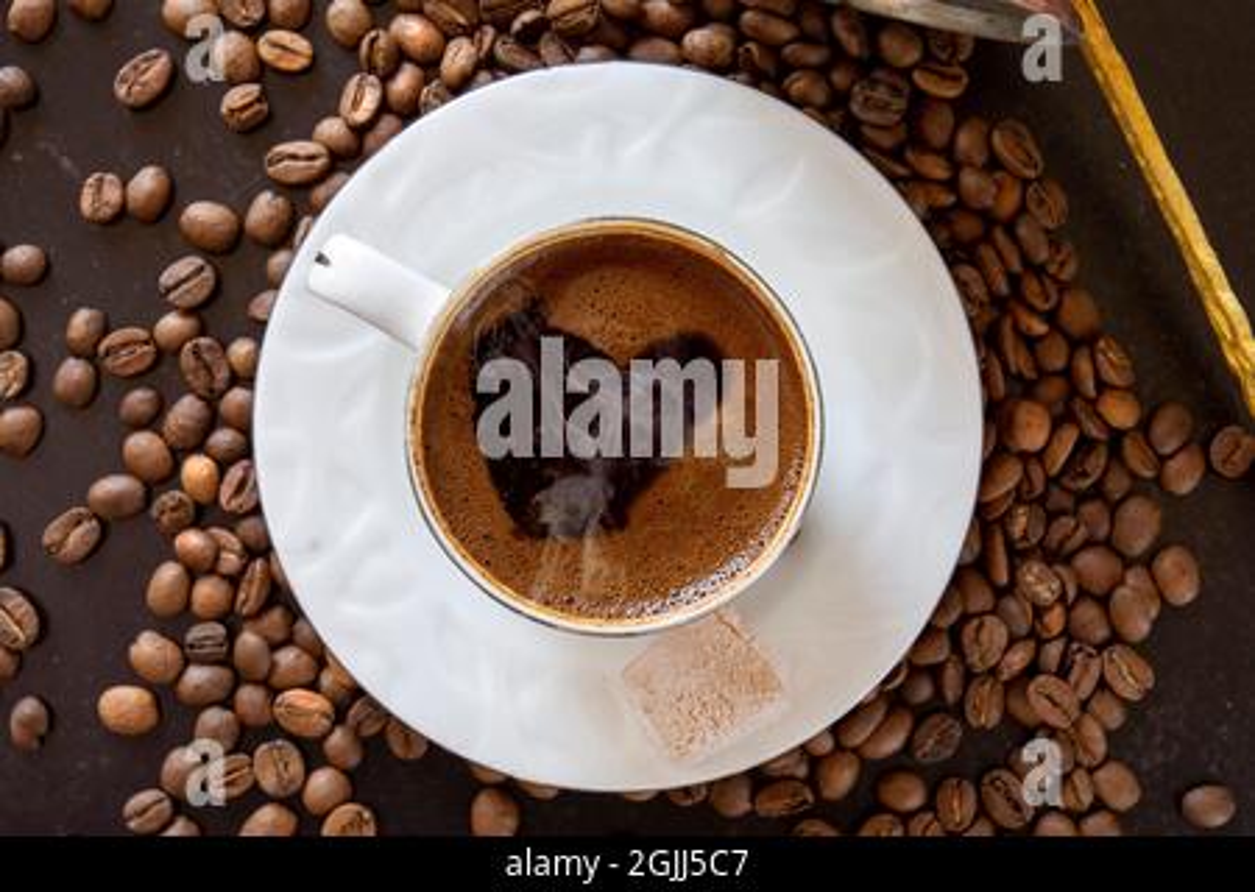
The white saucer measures twelve centimetres across.
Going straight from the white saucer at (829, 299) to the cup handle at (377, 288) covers eight centimetres.
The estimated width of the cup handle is one centimetre.
